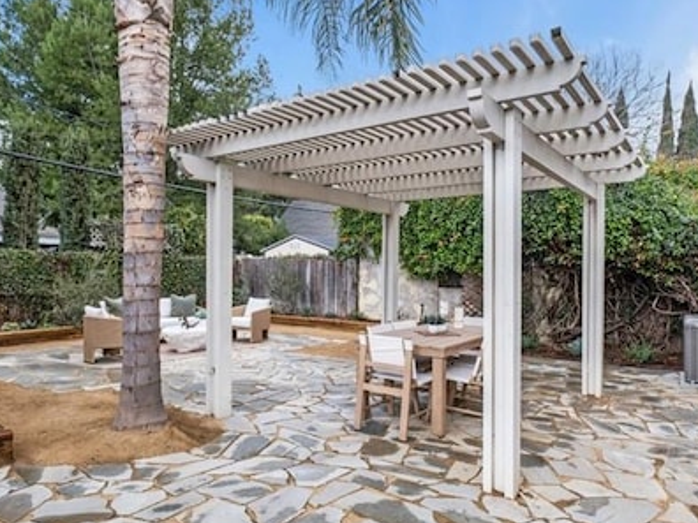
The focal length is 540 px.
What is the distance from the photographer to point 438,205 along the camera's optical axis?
10.4m

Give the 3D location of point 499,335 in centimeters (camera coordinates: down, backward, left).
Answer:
(49, -362, -99)

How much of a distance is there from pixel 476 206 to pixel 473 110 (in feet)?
22.3

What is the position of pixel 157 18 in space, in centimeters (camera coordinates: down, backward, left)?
(-201, -439, 158)

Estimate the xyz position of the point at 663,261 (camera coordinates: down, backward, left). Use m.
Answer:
(0.00, -8.42, -4.77)

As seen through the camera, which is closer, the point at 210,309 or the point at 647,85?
the point at 210,309

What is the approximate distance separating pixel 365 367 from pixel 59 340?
300 inches

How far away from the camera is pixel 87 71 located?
13.6m

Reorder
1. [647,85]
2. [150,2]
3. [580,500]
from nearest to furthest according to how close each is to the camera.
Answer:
[580,500] → [150,2] → [647,85]

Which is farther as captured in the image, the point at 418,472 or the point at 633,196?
the point at 633,196

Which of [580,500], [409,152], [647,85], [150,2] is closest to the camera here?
[580,500]

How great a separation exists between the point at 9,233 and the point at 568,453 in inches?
461

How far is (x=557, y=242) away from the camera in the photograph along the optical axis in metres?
9.16

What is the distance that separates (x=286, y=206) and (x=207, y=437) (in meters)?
22.0

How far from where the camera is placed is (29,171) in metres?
11.5

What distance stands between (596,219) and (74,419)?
5872 mm

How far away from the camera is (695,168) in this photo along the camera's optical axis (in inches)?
394

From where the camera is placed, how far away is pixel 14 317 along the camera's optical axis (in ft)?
33.4

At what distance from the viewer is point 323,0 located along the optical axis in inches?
214

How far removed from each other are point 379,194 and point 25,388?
5177 millimetres

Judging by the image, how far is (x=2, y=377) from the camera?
6.71 metres

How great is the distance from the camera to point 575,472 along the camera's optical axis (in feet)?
12.8

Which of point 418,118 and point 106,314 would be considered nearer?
point 418,118
